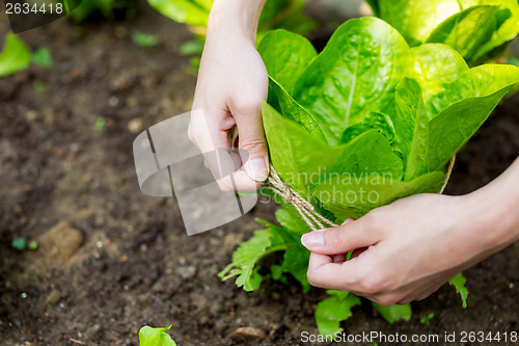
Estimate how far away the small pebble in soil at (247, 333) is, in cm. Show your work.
Edge pixels: (229, 334), (266, 334)
Actual size ≈ 2.8 cm
Size in the image = 266 - 229 = 37 px
Focal length ≈ 1160 px
Depth = focal length · actual size / size in the image = 1160 · 2.8 / 37 = 87.8 cm
